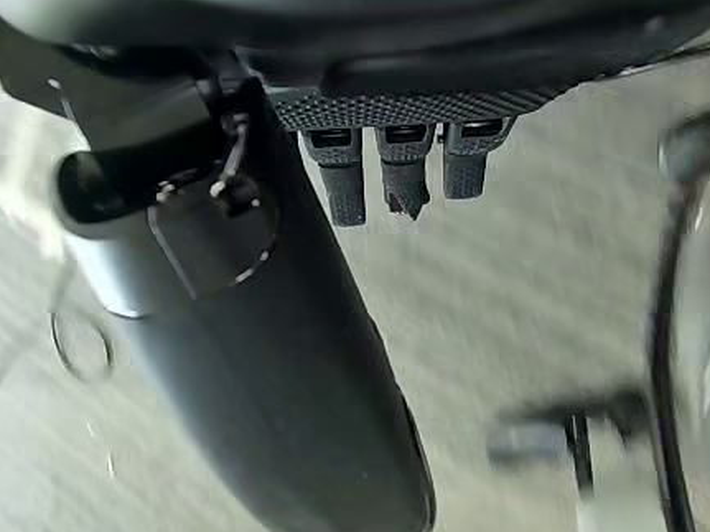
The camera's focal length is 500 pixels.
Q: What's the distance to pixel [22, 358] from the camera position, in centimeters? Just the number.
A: 94.4
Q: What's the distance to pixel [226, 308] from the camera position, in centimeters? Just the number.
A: 6.8
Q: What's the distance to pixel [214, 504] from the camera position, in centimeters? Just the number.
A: 86.6
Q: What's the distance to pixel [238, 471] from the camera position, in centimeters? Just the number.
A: 8.4
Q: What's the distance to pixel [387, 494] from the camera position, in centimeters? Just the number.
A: 9.6
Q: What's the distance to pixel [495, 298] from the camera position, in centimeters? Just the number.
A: 65.2
